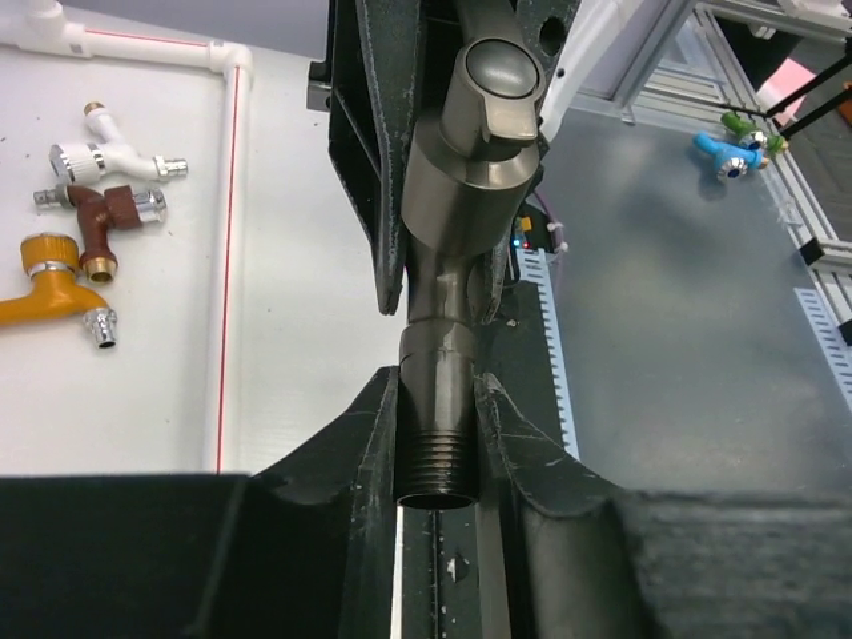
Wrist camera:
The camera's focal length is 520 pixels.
To avoid the orange-gold faucet at pixel (x=48, y=253), does the gripper go right or left?
Right
Which direction must the reddish-brown faucet at pixel (x=123, y=209) be moved, horizontally, to be centred in the photograph?
Right
